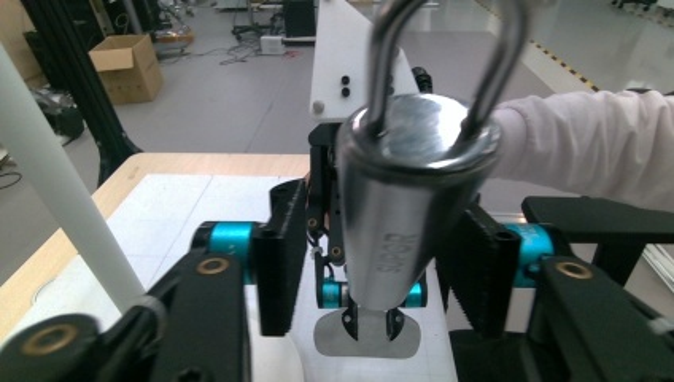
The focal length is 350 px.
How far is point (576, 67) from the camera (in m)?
2.282
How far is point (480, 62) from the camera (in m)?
2.737
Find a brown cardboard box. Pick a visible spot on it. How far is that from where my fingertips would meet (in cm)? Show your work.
Where the fingertips would meet: at (366, 213), depth ≈ 11.4 cm
Brown cardboard box: at (123, 56), depth ≈ 208.9 cm
Ahead = object depth − fingertip depth = 208.9 − 11.4 = 197.5 cm
Right of the fingertips ≈ -131.6 cm
Down from the fingertips ≈ -82.8 cm
Straight-line distance = √(ahead² + right² + down²) = √(197.5² + (-131.6)² + (-82.8)²) = 251.4 cm
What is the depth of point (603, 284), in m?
0.063
